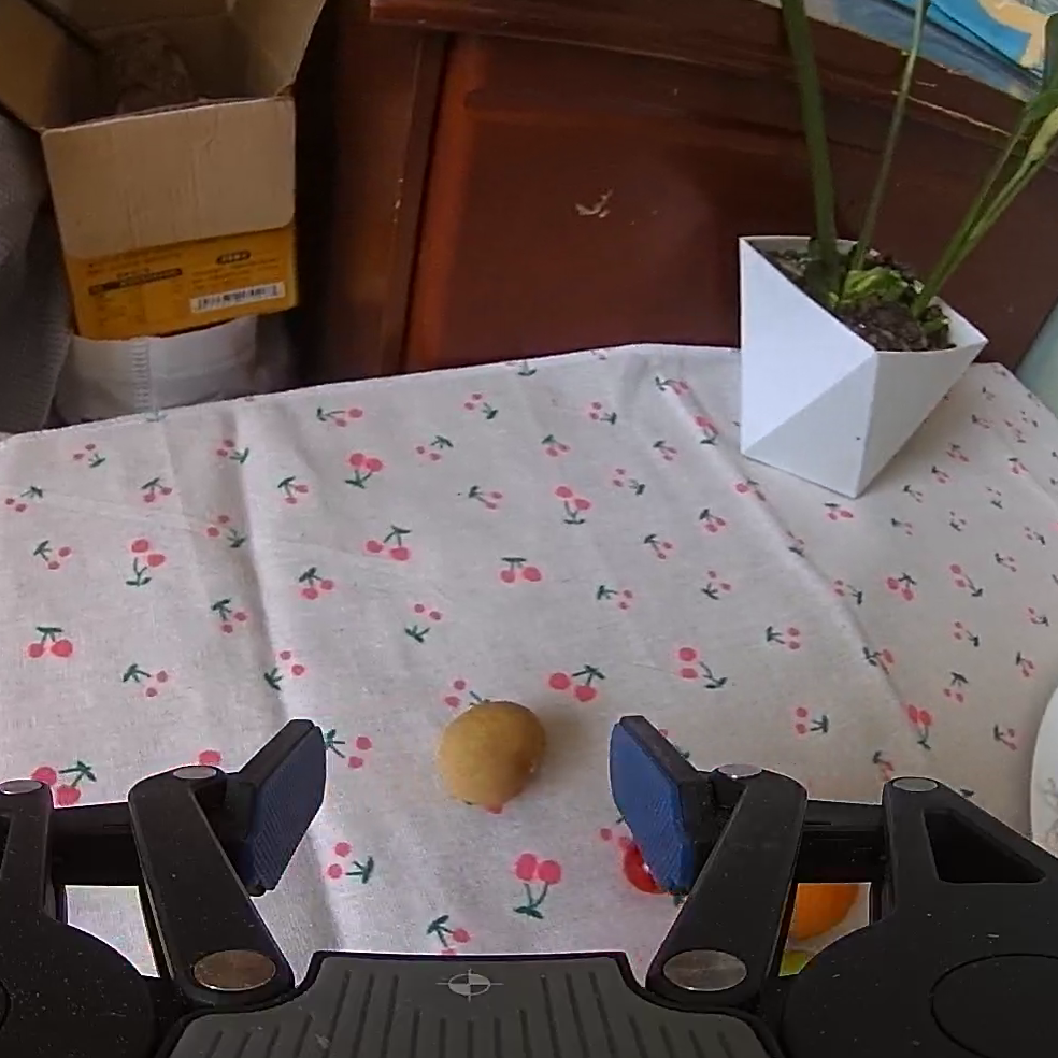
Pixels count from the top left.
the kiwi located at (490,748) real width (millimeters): 26
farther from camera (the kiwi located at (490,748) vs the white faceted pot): white faceted pot
